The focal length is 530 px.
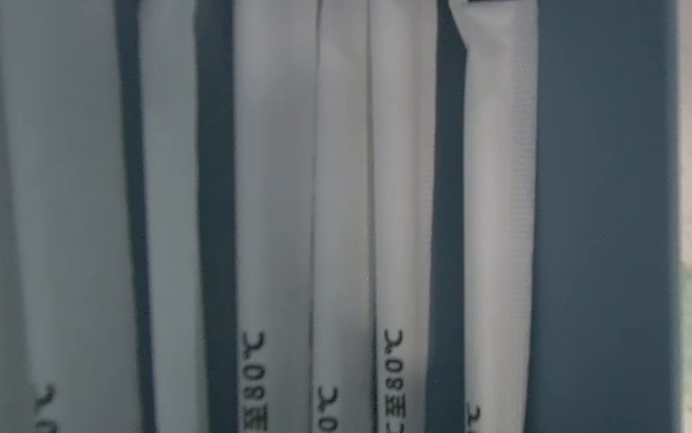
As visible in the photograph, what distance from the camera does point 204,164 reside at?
0.310 ft

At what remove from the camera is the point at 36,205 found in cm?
8.9

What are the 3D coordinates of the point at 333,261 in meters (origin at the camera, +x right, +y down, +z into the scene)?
(-0.001, 0.007, 0.094)

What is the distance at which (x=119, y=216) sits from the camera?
92 millimetres

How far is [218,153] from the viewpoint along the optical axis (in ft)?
0.31

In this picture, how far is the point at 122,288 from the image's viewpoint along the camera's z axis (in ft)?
0.30

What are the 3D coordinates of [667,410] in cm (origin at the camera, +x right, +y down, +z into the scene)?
(4.4, 2.6, 6.6)

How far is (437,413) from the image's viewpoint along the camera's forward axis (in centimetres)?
10.0

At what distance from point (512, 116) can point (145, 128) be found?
60mm

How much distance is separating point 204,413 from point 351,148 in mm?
47

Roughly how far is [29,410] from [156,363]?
0.055 ft

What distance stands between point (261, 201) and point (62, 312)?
3.0 cm

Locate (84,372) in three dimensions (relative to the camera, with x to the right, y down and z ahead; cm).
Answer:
(-3.6, 2.1, 9.1)

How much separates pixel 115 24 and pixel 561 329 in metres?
0.09

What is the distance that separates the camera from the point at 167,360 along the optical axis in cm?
9.3

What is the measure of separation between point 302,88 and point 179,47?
0.061 ft

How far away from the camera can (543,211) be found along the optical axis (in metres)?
0.09

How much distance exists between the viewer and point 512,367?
0.314ft
